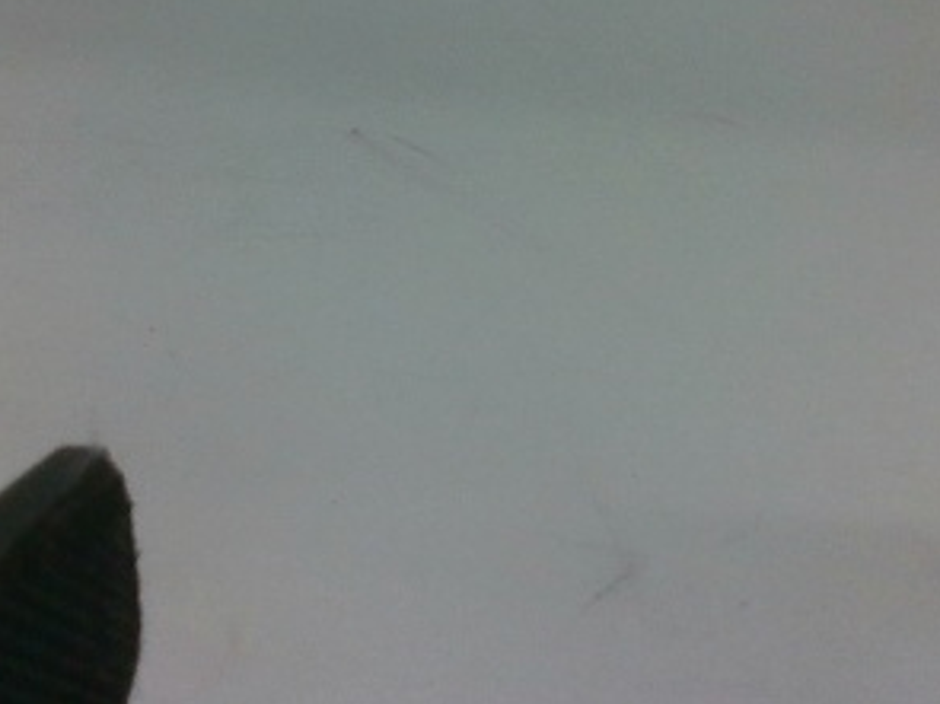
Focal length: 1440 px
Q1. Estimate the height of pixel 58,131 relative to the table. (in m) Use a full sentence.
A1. Pixel 58,131 is 0.000 m above the table.

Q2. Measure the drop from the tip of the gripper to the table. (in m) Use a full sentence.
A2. To bring its tips level with the table, the hand must descend 0.136 m.

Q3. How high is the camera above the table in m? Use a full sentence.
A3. The lens's height over the table is 0.224 m.

